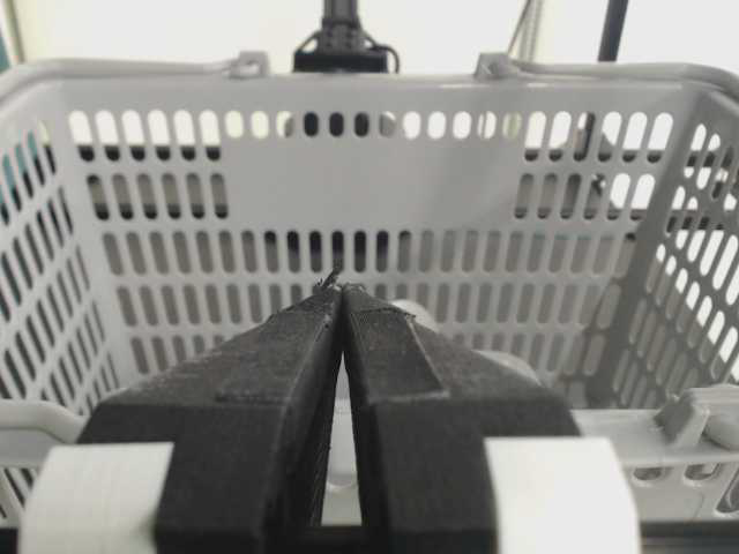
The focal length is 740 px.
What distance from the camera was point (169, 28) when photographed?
108.7cm

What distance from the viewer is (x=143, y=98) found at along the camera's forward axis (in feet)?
1.36

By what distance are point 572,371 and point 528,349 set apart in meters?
0.05

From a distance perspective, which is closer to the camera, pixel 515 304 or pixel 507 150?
pixel 507 150

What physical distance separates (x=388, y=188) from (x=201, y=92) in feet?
0.43

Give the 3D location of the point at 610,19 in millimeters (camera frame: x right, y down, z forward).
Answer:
(385, -384, 1108)

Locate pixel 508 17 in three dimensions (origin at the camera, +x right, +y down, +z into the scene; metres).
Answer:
(0.231, -0.386, 1.112)

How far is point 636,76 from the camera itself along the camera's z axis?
1.385ft

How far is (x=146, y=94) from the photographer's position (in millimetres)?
413

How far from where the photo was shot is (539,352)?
1.887 ft

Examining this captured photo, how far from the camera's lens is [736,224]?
1.316 ft

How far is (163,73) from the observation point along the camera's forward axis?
40.8 centimetres

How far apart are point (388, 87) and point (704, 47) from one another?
103.3 cm

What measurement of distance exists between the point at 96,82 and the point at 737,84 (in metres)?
0.35

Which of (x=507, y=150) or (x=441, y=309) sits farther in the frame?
(x=441, y=309)

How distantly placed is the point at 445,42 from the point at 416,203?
72.7 centimetres

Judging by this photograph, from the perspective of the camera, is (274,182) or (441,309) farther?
(441,309)

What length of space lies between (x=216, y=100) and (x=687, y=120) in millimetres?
276

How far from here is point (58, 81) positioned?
40.4 cm

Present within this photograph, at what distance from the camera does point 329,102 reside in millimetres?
421

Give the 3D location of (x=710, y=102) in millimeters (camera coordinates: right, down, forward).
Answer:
(199, -95, 410)
